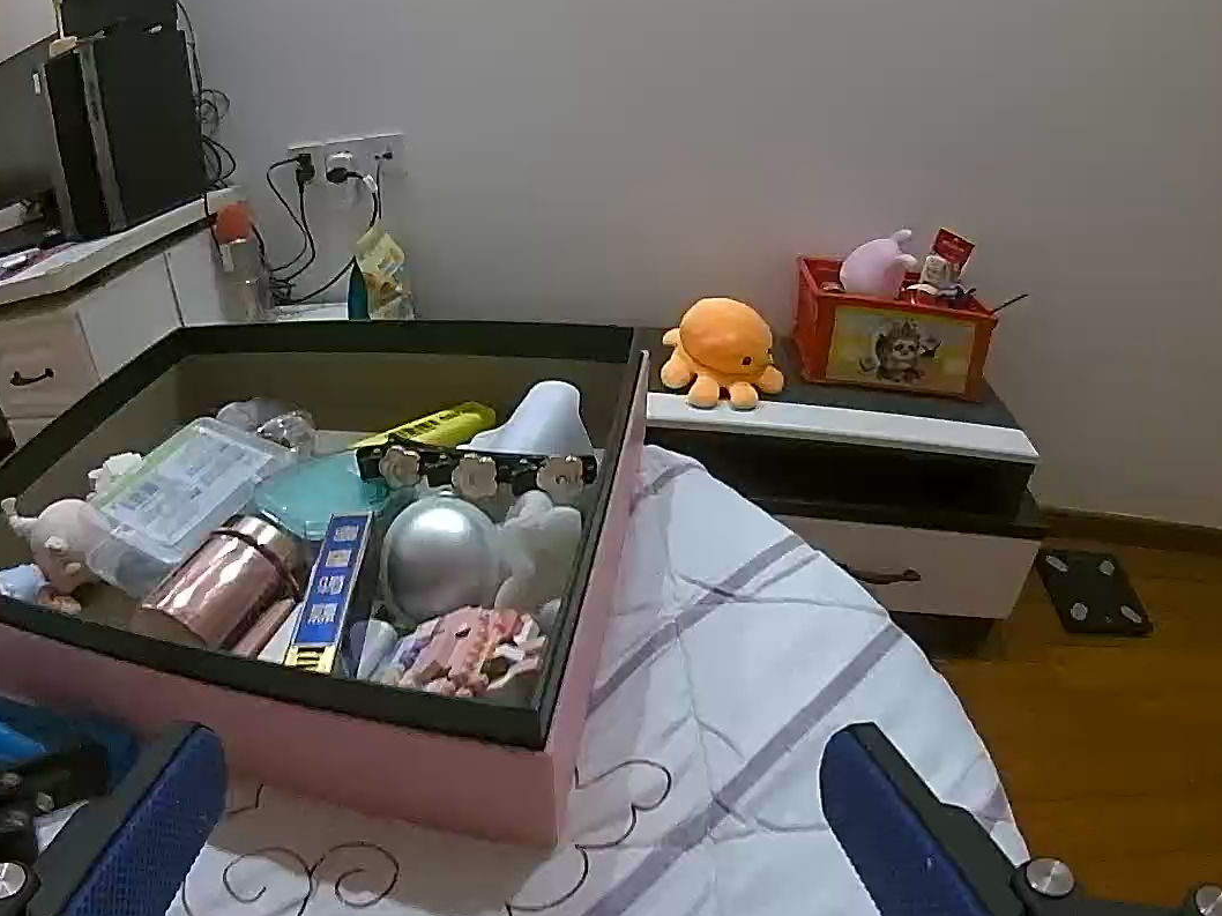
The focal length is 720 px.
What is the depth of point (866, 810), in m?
0.09
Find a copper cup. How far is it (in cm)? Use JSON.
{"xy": [246, 566], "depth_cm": 22.2}
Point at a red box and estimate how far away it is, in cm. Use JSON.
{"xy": [908, 342], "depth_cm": 99.5}
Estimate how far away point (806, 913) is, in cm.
15.5
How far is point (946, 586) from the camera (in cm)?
102.6
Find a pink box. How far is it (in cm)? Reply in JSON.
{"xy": [432, 759], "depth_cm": 16.8}
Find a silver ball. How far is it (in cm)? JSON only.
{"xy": [439, 561], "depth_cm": 22.3}
